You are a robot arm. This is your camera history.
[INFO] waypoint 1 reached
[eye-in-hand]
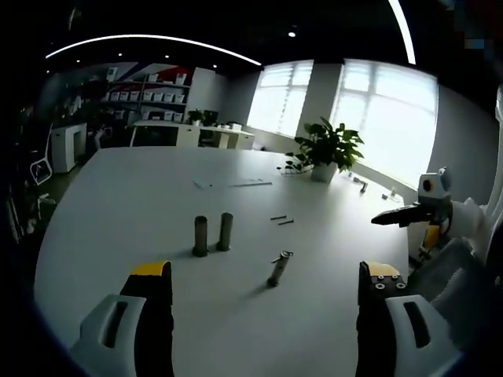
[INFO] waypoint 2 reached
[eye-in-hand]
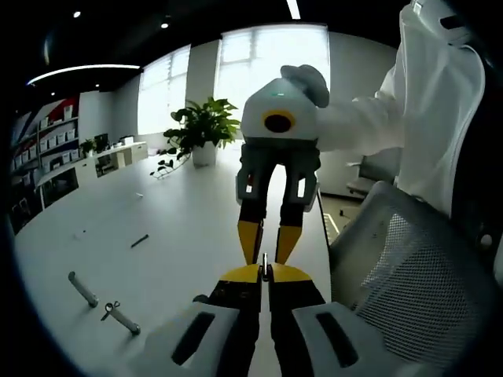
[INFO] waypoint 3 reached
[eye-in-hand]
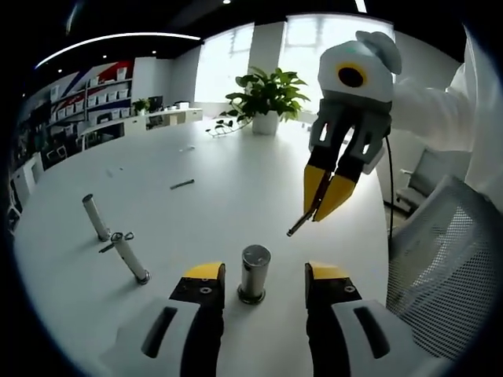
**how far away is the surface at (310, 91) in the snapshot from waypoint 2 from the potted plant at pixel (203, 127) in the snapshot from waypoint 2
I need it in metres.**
0.73

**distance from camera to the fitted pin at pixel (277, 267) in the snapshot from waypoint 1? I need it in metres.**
0.21

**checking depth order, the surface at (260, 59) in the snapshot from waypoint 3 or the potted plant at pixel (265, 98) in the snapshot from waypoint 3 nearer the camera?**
potted plant at pixel (265, 98) in the snapshot from waypoint 3

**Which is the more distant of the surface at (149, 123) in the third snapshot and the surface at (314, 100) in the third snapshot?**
surface at (149, 123) in the third snapshot

